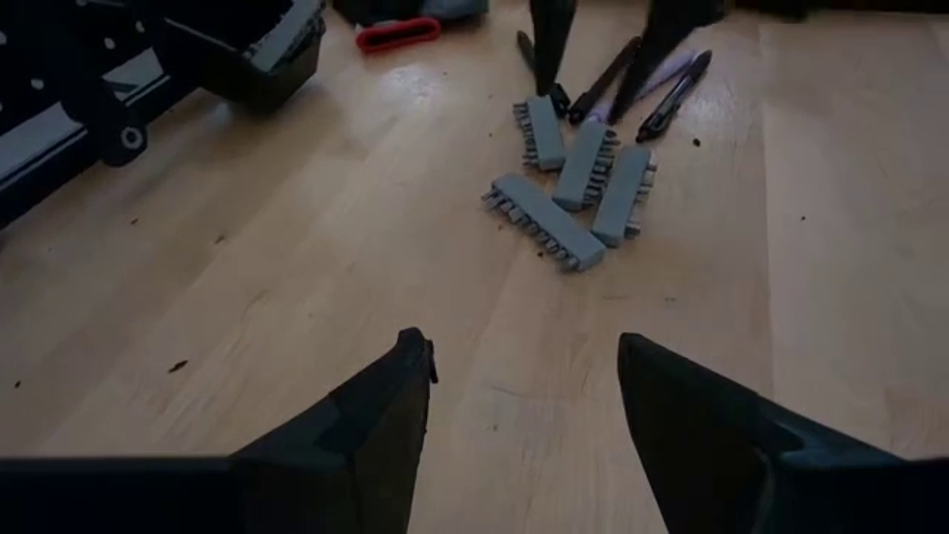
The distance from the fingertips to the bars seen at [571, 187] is 0.199 m.
